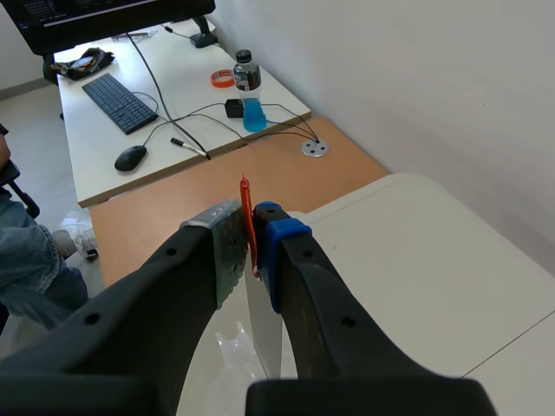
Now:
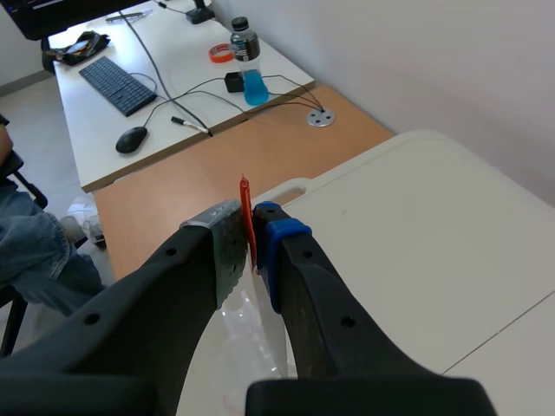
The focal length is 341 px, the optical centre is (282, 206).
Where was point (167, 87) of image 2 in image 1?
[168, 108]
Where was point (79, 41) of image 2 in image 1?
[84, 56]
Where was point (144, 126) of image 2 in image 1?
[143, 146]
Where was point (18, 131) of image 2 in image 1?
[12, 137]
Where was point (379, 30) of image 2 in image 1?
[374, 73]
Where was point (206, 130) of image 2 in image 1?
[205, 153]
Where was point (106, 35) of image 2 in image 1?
[111, 53]
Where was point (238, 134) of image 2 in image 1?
[235, 159]
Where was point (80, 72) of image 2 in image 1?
[83, 87]
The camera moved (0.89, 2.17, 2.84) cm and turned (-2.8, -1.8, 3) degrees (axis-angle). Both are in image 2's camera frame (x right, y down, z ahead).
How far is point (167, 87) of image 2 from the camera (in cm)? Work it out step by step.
In image 1: (168, 108)
Lens distortion: small
Corrected for the turn = (168, 108) rotated by (2.8, 1.8, -3) degrees = (173, 97)
Shift in y = 97 - 87 = 10 px
Pixels from centre = 97 - 206 = -109 px
Depth = (focal length · move down - pixels from centre · move ahead) / shift = (341 · 2.17 - (-109) · 2.84) / 10 = (739.97 - (-309.56)) / 10 = 1049.53 / 10 = 105.0 cm
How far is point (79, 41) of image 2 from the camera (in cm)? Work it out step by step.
In image 1: (84, 56)
Lens distortion: small
Corrected for the turn = (84, 56) rotated by (2.8, 1.8, -3) degrees = (86, 49)
Shift in y = 49 - 41 = 8 px, too small to triangulate
Depth ≈ 131.6 cm
